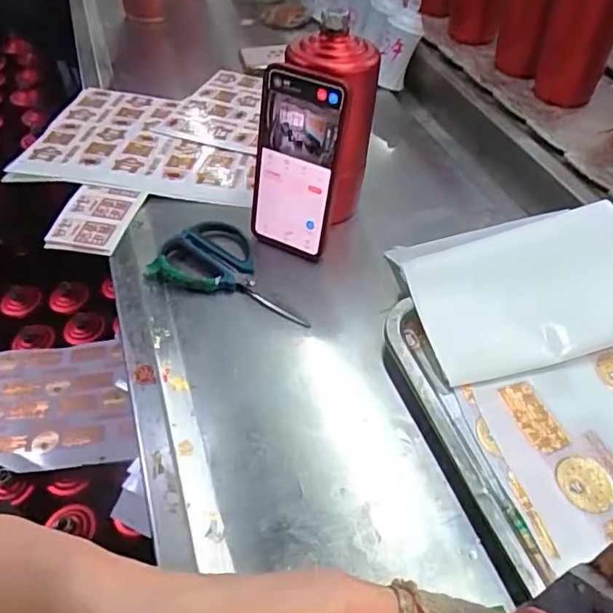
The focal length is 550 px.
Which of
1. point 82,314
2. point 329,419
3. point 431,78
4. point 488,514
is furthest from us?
point 82,314

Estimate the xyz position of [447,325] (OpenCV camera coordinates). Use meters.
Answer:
(0.124, 0.017, 0.476)

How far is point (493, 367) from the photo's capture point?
1.535 feet

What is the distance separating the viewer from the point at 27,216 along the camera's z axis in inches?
45.23

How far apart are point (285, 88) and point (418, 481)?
1.109 ft

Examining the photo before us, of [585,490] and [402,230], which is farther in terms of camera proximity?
[402,230]

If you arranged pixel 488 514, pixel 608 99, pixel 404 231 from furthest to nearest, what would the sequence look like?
1. pixel 608 99
2. pixel 404 231
3. pixel 488 514

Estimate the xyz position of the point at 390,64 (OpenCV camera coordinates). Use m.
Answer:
(0.126, -0.364, 0.817)

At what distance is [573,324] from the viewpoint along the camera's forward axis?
46.8 centimetres

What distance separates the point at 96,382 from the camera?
91.4 cm

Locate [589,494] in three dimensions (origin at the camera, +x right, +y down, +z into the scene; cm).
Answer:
(19.9, 13.3, 38.0)

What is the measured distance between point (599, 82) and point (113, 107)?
651 millimetres

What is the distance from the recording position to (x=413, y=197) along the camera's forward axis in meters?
0.648

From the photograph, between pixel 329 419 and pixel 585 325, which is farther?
pixel 585 325

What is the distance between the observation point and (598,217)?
1.632 feet

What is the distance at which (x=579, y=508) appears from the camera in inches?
14.87

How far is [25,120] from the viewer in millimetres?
1093

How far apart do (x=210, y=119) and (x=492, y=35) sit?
0.463m

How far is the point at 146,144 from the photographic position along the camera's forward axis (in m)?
0.668

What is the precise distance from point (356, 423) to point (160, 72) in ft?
2.981

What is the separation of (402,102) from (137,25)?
48.4 cm

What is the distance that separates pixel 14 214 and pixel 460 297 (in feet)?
3.289

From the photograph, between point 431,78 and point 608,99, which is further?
point 431,78
